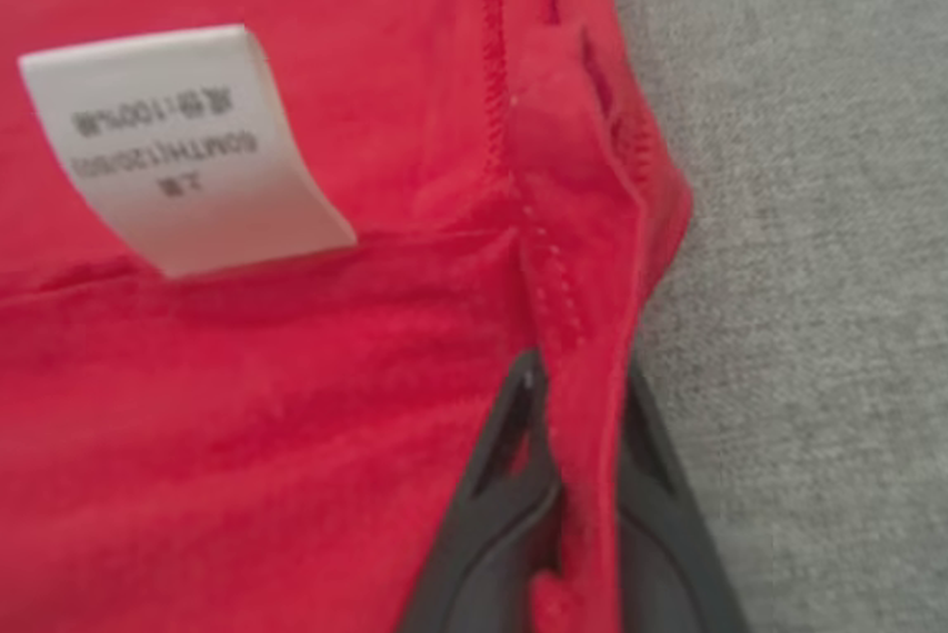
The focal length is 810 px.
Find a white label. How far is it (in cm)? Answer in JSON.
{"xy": [161, 104], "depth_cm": 8.4}
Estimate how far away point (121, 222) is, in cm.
9.3
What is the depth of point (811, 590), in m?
0.077
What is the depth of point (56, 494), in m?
0.096
